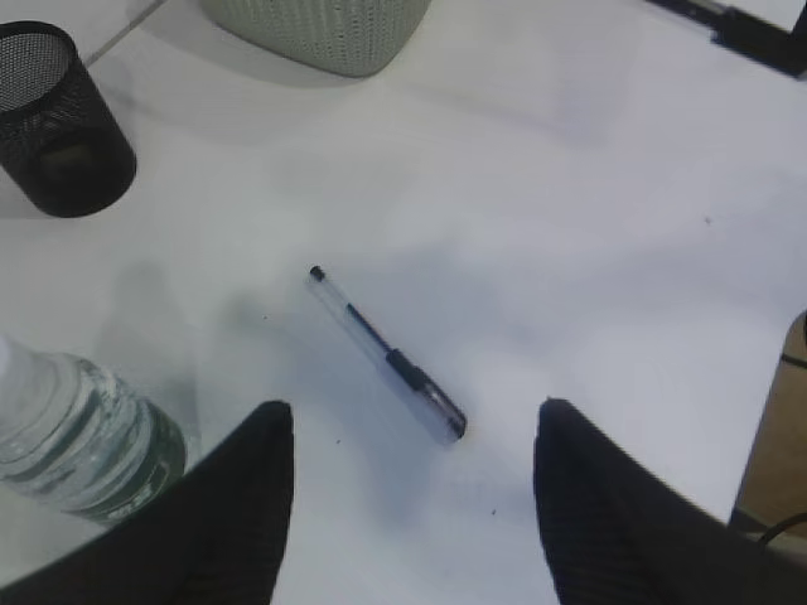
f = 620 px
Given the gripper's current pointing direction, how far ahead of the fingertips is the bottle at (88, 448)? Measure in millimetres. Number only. 109
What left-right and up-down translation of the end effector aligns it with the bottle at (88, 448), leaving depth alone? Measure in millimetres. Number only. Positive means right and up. -130, -80
